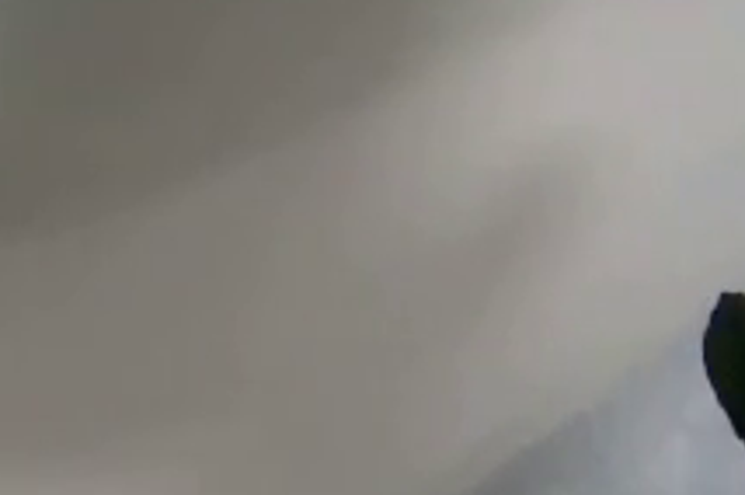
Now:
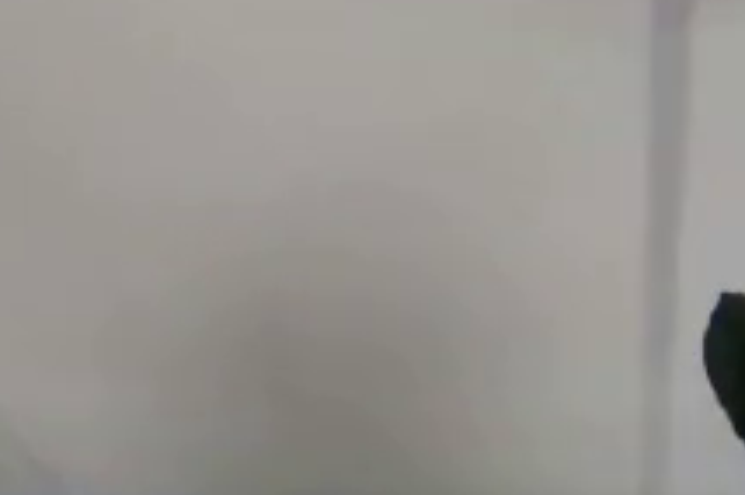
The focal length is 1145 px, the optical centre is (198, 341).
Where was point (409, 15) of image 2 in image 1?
out of view
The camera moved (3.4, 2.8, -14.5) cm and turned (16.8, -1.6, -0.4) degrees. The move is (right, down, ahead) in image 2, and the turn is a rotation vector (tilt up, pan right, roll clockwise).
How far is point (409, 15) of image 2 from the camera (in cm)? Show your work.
Match in image 1: out of view, so can't triangulate
Estimated depth ≈ 34.6 cm
